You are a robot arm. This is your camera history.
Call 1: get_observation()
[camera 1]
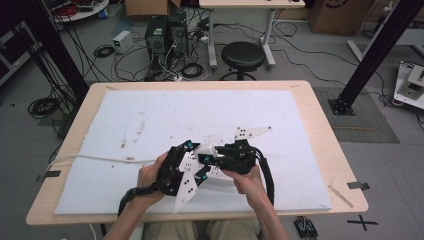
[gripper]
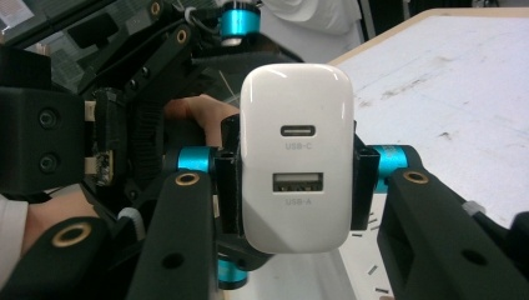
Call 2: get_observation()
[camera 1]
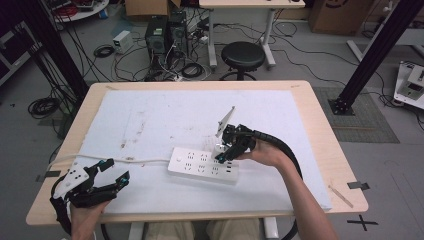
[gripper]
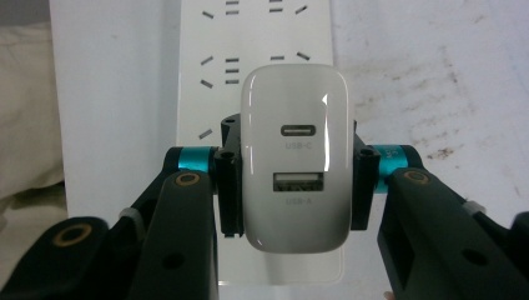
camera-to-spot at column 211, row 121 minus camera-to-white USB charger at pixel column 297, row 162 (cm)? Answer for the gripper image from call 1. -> 7.6
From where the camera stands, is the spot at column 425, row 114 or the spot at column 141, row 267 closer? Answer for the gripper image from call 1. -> spot at column 141, row 267
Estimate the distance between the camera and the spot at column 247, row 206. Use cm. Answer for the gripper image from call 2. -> 9.0
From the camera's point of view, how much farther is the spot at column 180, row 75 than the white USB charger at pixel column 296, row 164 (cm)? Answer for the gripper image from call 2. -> 6.5
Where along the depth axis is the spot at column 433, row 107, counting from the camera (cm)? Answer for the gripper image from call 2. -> 16.9
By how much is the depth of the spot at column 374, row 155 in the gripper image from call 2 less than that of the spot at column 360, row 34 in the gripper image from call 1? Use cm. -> 169.0
